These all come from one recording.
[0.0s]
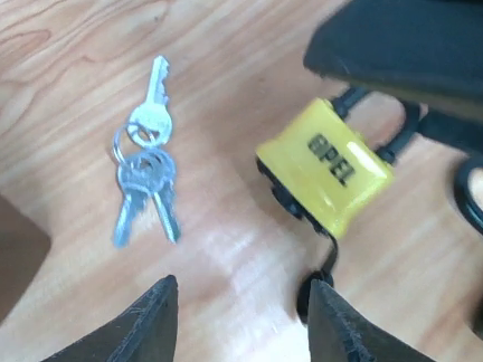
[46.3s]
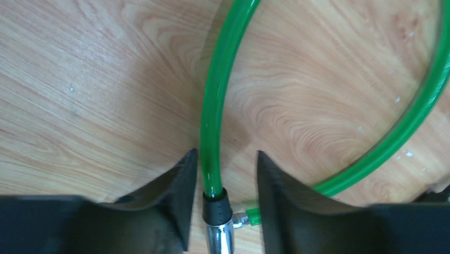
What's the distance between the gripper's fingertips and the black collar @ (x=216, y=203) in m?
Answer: Roughly 0.032 m
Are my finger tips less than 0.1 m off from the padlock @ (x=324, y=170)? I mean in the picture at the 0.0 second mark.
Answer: Yes
